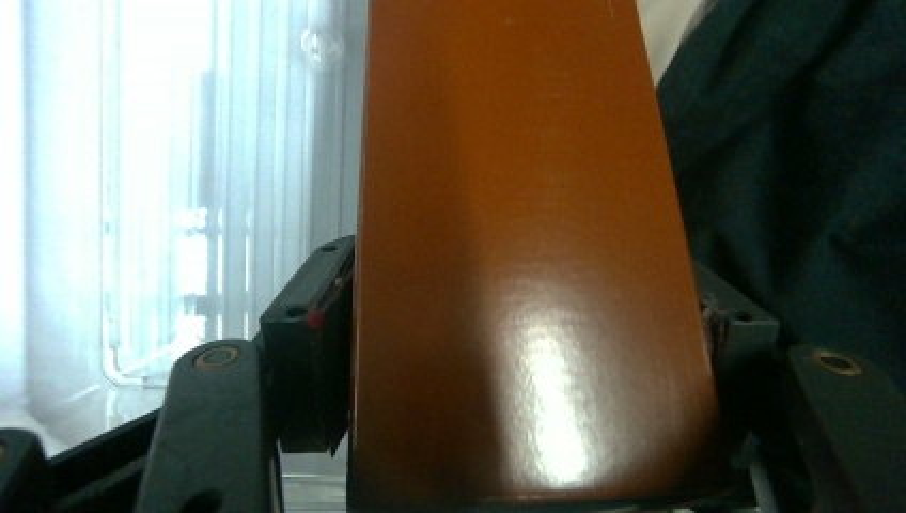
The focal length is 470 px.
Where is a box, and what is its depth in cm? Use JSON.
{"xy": [513, 266], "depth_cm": 7.5}
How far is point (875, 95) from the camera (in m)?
0.245
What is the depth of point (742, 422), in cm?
7.5
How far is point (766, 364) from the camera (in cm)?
7.3
